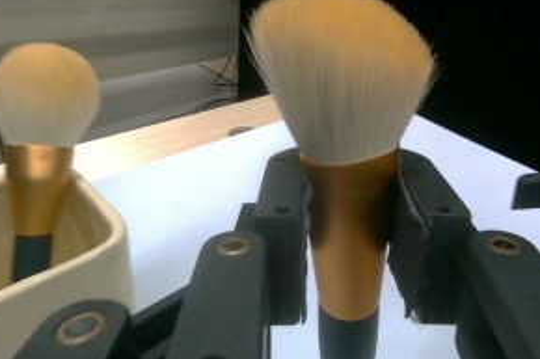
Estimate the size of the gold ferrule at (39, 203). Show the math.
Real size ≈ 4.5 cm
Edges: (39, 146), (39, 235)
Size in the image = 235 - 146 = 89 px
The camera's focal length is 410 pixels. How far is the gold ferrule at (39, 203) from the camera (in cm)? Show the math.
Distance = focal length · real size / size in the image = 410 · 4.5 / 89 = 20.7 cm
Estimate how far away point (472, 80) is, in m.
1.102
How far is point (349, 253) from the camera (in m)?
0.094
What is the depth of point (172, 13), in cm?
159.4
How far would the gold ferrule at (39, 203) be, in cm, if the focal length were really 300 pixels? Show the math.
Distance = focal length · real size / size in the image = 300 · 4.5 / 89 = 15.2 cm
